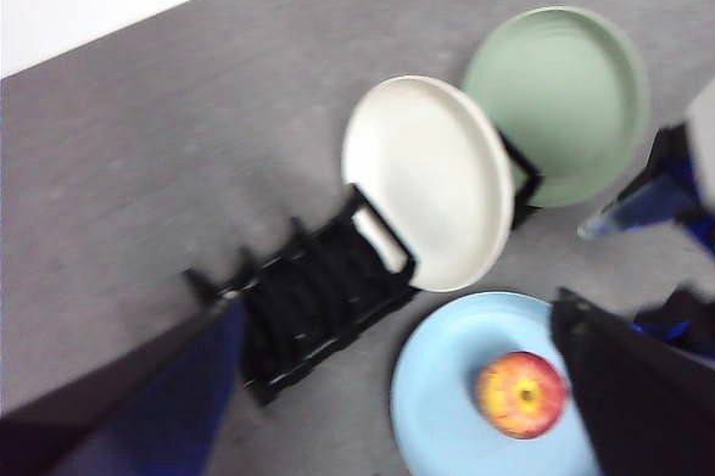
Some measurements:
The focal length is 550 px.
Should the operator aim the camera further left or right to frame the apple seen at (520, 390) in the middle?
A: right B: left
Answer:
A
With pixel x growing to the right, is the apple seen at (520, 390)'s x-coordinate larger or smaller than the gripper's in the camera image?
A: larger B: smaller
Answer:
A
